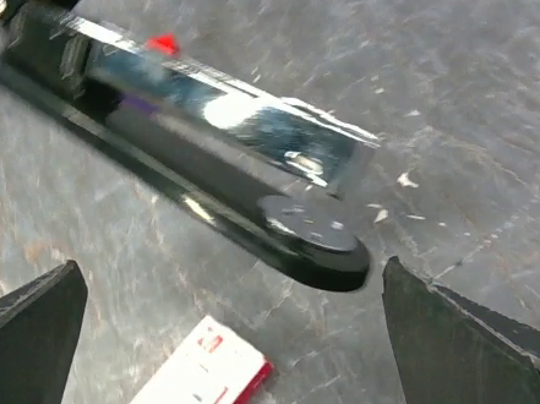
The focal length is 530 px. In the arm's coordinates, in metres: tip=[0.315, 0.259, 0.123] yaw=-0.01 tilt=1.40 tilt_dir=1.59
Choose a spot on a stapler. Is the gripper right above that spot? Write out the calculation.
Stapler: pixel (108, 82)
Where the gripper would land: (270, 365)
Gap right in the picture ≈ -0.036 m
Gap up in the picture ≈ 0.057 m
Picture right, in the arm's axes = (cos(yaw), sin(yaw)) = (cos(-0.01), sin(-0.01)) = (1.000, -0.010)
Picture up, in the arm's axes = (-sin(yaw), cos(yaw)) = (0.010, 1.000)
Move = gap right × picture right + gap up × picture up = -0.036 × (1.000, -0.010) + 0.057 × (0.010, 1.000) = (-0.035, 0.057) m
New position = tip + move = (0.315, 0.259) + (-0.035, 0.057) = (0.280, 0.316) m
Distance to move = √((-0.035)² + 0.057²) = 0.067 m
Lined up (within 0.02 m)? 0.067 ≥ 0.02, so no
